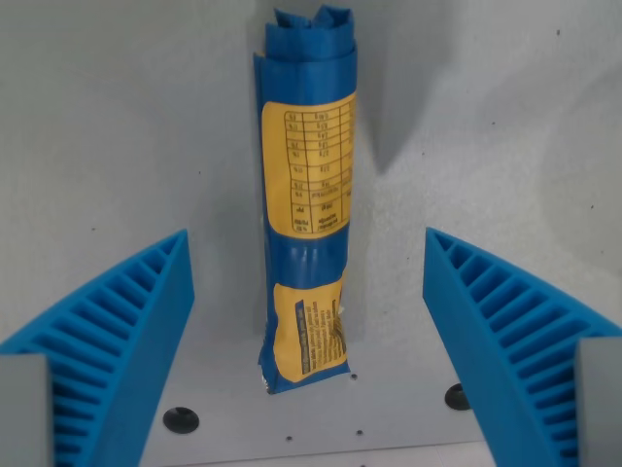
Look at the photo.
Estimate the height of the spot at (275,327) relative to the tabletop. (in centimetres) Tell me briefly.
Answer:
Relative to the tabletop, the height of the spot at (275,327) is 2.3 cm.
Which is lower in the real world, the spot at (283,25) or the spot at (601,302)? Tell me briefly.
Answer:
The one that's lower is the spot at (601,302).
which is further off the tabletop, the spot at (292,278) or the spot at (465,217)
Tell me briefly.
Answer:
The one that's higher is the spot at (292,278).
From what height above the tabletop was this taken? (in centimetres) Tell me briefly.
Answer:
The camera is 21.6 cm above the tabletop.
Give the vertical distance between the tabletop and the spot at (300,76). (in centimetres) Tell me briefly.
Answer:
Relative to the tabletop, the height of the spot at (300,76) is 3.6 cm.
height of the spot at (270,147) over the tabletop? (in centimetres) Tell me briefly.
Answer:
Relative to the tabletop, the height of the spot at (270,147) is 2.6 cm.
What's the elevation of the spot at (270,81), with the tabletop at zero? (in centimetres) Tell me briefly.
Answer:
The spot at (270,81) is 3.0 cm above the tabletop.
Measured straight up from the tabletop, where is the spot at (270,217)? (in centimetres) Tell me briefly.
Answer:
Relative to the tabletop, the height of the spot at (270,217) is 2.2 cm.
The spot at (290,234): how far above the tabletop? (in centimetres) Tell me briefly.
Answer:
Relative to the tabletop, the height of the spot at (290,234) is 2.9 cm.
